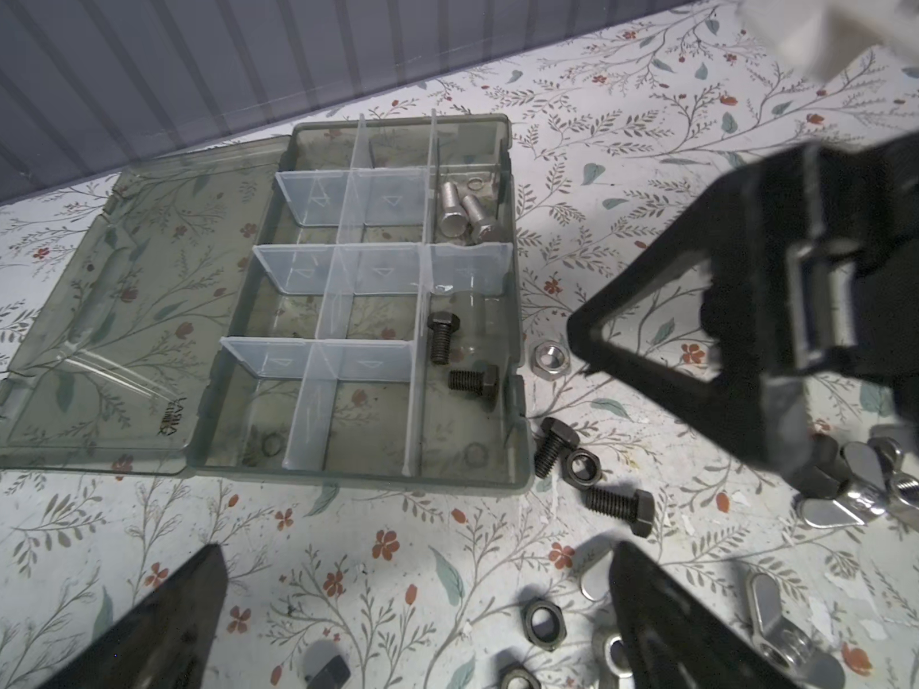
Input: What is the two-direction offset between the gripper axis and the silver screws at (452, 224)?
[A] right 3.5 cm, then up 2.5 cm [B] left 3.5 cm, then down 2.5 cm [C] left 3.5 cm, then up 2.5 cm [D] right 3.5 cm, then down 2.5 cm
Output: [A]
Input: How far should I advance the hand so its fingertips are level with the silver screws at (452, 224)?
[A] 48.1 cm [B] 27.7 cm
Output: [B]
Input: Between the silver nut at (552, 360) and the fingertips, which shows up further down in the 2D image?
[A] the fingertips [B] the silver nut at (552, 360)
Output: [A]
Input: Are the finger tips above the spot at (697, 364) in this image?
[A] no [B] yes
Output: [A]
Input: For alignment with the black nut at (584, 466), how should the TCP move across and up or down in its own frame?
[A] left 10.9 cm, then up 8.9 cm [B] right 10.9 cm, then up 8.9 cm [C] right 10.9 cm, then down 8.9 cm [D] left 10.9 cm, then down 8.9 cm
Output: [C]
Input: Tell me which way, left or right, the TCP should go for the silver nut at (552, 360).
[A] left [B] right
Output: [B]
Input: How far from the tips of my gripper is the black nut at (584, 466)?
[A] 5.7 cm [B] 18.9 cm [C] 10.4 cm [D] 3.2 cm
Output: [B]
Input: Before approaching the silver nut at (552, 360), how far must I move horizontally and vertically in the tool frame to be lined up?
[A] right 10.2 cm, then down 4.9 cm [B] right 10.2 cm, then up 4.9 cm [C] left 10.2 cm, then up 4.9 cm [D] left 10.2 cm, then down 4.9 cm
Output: [A]
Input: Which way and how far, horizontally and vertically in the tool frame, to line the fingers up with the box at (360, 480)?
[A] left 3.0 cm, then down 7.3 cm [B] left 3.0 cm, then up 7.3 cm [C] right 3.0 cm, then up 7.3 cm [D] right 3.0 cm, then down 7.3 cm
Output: [A]
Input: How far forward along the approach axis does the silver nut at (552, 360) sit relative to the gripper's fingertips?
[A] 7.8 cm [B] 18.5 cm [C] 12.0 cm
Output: [B]
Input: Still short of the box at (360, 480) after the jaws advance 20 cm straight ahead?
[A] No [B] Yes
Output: [A]
